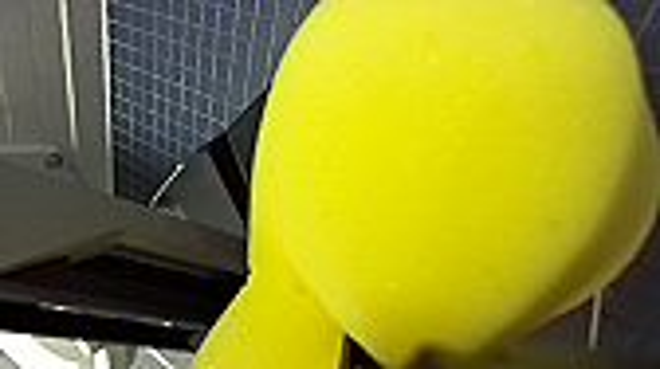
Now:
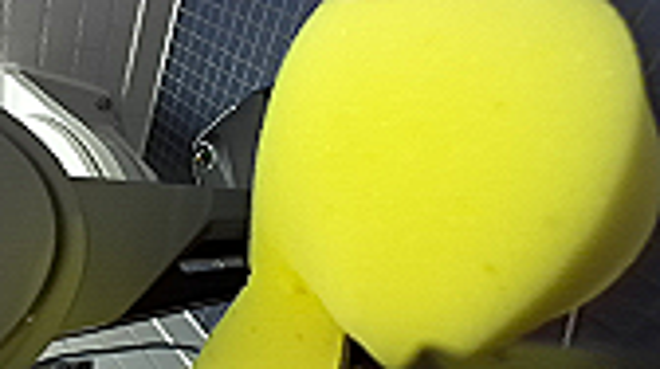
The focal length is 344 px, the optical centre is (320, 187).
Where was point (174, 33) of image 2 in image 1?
[111, 66]
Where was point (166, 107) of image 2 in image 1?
[124, 147]
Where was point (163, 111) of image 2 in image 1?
[121, 151]
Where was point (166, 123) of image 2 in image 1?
[128, 162]
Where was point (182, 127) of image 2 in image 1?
[146, 166]
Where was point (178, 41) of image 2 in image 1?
[117, 74]
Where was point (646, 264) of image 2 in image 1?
[653, 257]
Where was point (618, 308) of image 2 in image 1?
[629, 302]
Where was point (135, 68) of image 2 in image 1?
[79, 114]
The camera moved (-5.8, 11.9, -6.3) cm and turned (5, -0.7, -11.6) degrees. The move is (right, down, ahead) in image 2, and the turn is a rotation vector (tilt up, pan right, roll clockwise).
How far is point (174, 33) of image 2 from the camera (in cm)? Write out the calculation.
In image 1: (111, 66)
Lens distortion: small
With the camera's turn undone = (111, 66) rotated by (-5, 0.7, 11.6) degrees = (147, 62)
Shift in y = 62 - 33 = 29 px
Pixels from centre = 62 - 187 = -125 px
Depth = (focal length * move down - pixels from centre * move ahead) / shift = (344 * 11.9 - (-125) * (-6.3)) / 29 = (4093.6 - 787.5) / 29 = 3306.1 / 29 = 114.0 cm
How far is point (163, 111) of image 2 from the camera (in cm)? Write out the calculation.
In image 1: (121, 151)
Lens distortion: small
With the camera's turn undone = (121, 151) rotated by (-5, 0.7, 11.6) degrees = (137, 143)
Shift in y = 143 - 111 = 32 px
Pixels from centre = 143 - 187 = -44 px
Depth = (focal length * move down - pixels from centre * move ahead) / shift = (344 * 11.9 - (-44) * (-6.3)) / 32 = (4093.6 - 277.2) / 32 = 3816.4 / 32 = 119.3 cm
